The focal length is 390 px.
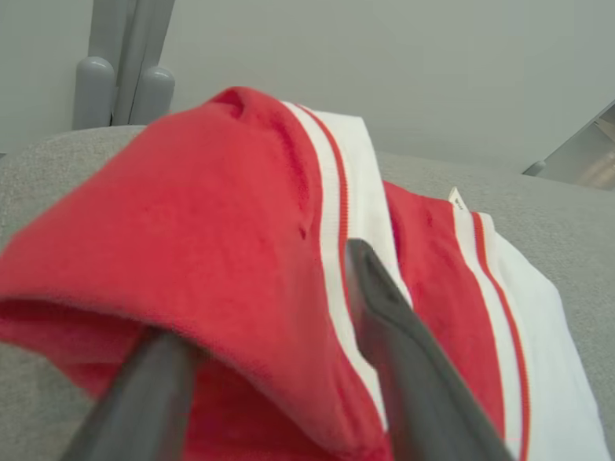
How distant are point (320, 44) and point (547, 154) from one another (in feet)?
2.507

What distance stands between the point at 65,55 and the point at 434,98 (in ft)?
1.874

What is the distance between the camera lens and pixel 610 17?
677 mm

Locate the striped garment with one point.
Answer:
[210, 210]

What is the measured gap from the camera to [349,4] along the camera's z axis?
0.481 meters

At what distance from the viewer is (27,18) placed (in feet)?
1.152

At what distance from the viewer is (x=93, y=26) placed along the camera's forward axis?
383 mm

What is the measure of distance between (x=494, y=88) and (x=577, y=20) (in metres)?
0.158

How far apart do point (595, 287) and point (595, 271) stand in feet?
0.102

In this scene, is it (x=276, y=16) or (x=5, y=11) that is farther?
(x=276, y=16)

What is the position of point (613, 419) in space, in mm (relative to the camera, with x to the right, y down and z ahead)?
(165, 102, 220)

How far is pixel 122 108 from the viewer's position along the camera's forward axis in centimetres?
46.5

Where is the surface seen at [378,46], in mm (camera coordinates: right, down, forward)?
(101, -264, 552)

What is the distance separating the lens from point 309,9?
0.468 metres

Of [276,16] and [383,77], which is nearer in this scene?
[276,16]

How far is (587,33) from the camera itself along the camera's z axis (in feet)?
2.260

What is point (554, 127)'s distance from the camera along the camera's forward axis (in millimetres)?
912

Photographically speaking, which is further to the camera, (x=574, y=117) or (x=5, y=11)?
(x=574, y=117)
